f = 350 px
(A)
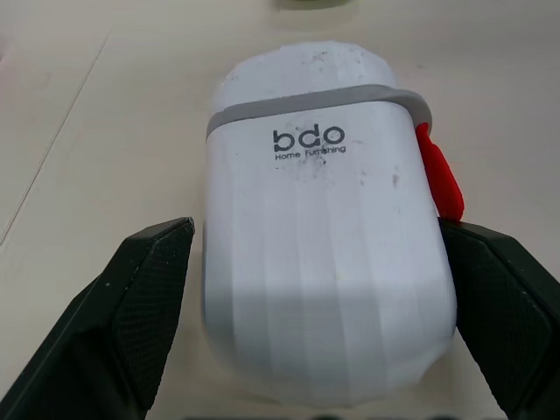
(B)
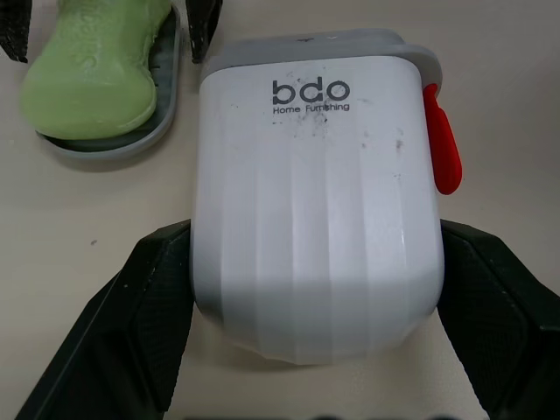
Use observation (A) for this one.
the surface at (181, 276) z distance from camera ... 3.6 in
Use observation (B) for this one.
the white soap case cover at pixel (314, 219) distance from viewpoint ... 2.9 in
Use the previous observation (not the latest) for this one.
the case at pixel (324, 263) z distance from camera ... 2.9 in
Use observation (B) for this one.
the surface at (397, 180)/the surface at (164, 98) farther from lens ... the surface at (164, 98)
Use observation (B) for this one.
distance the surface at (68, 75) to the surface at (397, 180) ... 4.6 in
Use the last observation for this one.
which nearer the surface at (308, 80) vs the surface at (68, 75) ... the surface at (308, 80)
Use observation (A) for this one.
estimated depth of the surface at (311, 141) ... 3.5 in
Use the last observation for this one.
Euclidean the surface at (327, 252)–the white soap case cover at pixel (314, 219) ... 0.3 in
